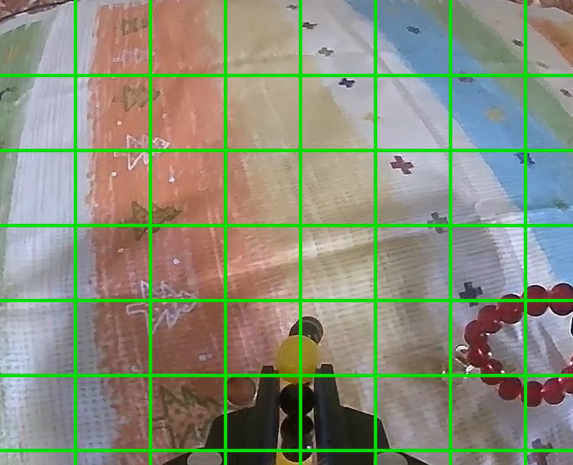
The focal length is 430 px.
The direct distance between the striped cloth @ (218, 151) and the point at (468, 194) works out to twenty centimetres.
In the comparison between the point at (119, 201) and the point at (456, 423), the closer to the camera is the point at (456, 423).
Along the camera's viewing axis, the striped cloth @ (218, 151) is thirty-two centimetres out.
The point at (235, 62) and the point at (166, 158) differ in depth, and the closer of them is the point at (166, 158).
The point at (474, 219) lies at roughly thirty centimetres from the camera.
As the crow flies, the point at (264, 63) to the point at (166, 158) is fifteen centimetres.
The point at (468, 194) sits thirty-two centimetres from the camera.
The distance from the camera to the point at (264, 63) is forty centimetres.
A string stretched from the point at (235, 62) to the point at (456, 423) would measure thirty-six centimetres.
